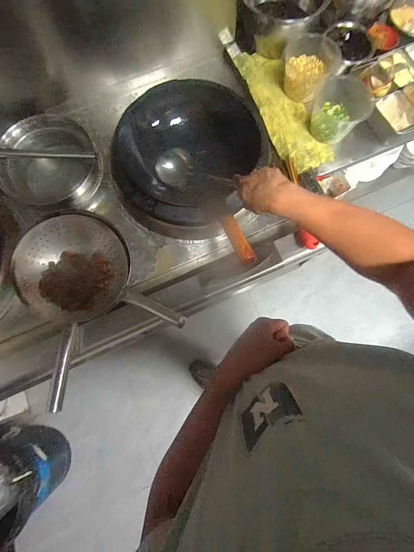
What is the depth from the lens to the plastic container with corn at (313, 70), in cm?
88.3
